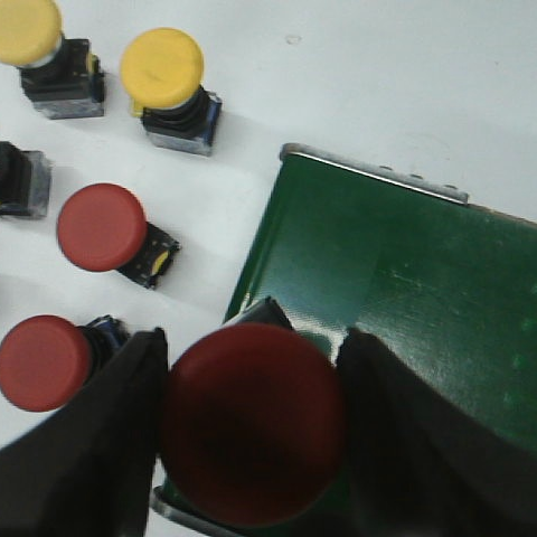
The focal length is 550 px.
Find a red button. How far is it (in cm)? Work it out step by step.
Location: (254, 416)
Edges: (161, 425), (344, 425)
Size in the image = 344 − 161 = 183 px
Actual size ≈ 3.5 cm
Distance from the camera = focal length × actual size / size in the image = 550 × 3.5 / 183 = 10.5 cm
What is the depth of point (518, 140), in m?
0.304
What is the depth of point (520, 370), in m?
0.217
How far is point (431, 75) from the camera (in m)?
0.315
